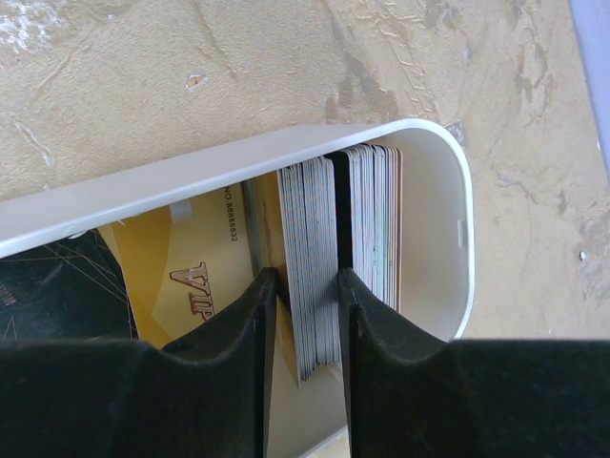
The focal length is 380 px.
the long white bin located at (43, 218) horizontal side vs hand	left
